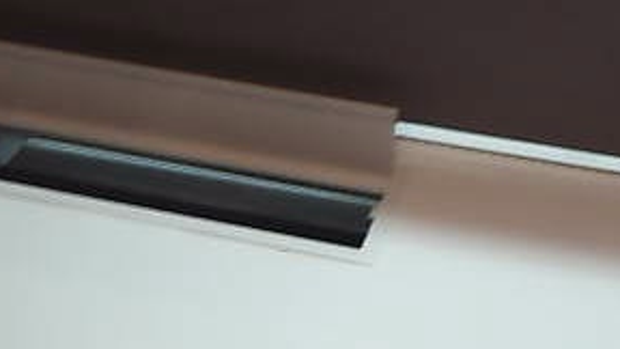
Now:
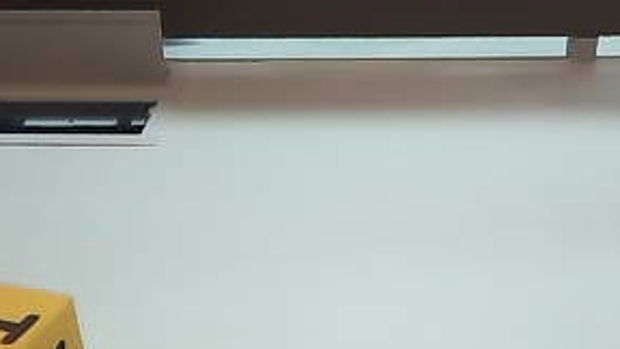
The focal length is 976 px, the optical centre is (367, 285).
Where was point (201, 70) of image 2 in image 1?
[427, 154]
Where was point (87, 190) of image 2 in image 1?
[305, 321]
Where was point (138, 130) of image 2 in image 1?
[360, 241]
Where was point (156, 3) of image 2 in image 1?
[395, 102]
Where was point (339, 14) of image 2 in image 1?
[573, 130]
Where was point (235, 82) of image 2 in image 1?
[457, 183]
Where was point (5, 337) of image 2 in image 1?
out of view
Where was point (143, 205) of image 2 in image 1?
out of view
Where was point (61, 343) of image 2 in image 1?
out of view
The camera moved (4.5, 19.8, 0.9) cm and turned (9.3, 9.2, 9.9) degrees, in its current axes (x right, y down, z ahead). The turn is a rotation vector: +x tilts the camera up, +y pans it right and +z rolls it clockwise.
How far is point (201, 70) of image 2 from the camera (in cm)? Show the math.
In image 1: (427, 154)
Lens distortion: small
With the camera's turn undone = (427, 154) rotated by (-9.3, -9.2, -9.9) degrees = (261, 318)
Shift in y = 318 − 70 = 248 px
Pixels from centre = 318 − 285 = 33 px
Depth = (focal length × move down − pixels from centre × move ahead) ÷ shift = (976 × 19.8 − 33 × 0.9) ÷ 248 = (19324.8 − 29.7) ÷ 248 = 19295.1 ÷ 248 = 77.8 cm
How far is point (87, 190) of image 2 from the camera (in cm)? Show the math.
In image 1: (305, 321)
Lens distortion: small
With the camera's turn undone = (305, 321) rotated by (-9.3, -9.2, -9.9) degrees = (164, 509)
Shift in y = 509 − 190 = 319 px
Pixels from centre = 509 − 285 = 224 px
Depth = (focal length × move down − pixels from centre × move ahead) ÷ shift = (976 × 19.8 − 224 × 0.9) ÷ 319 = (19324.8 − 201.6) ÷ 319 = 19123.2 ÷ 319 = 59.9 cm
